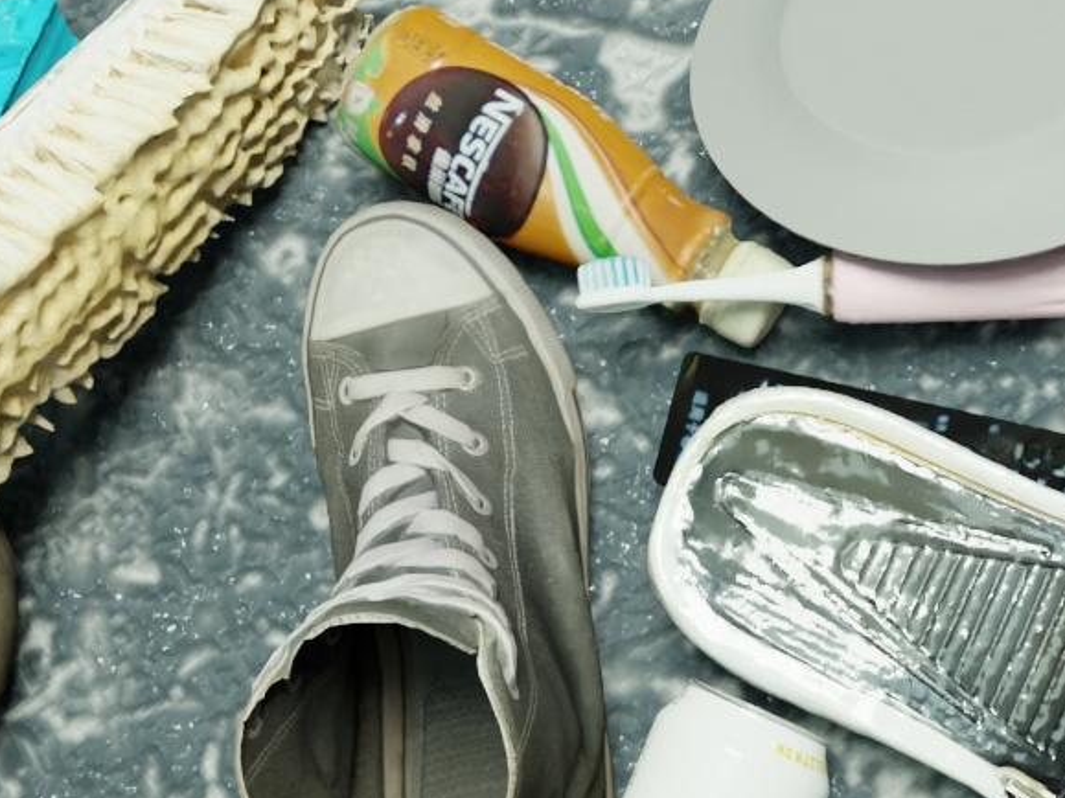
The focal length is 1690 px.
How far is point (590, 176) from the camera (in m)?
0.549
